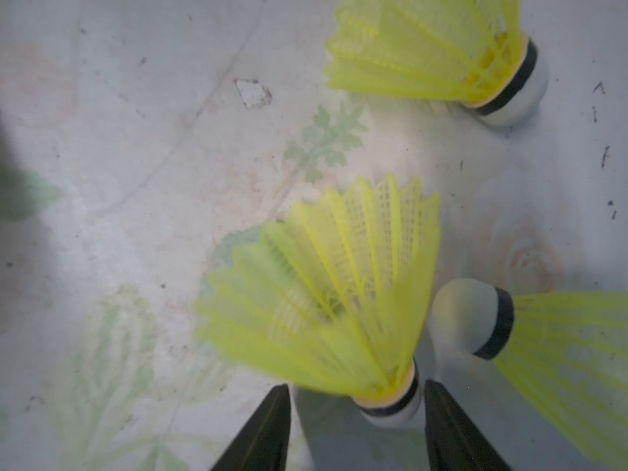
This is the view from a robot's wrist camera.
### In gripper-forward terms, how far away is the shuttlecock @ (462, 54) from the tips? Round it.
4 cm

### How far is the shuttlecock @ (462, 54) from the tool's pointing line, up or down, in the wrist camera image? Round it.
10 cm up

### left or right to line up w/ the shuttlecock @ (462, 54)?
right

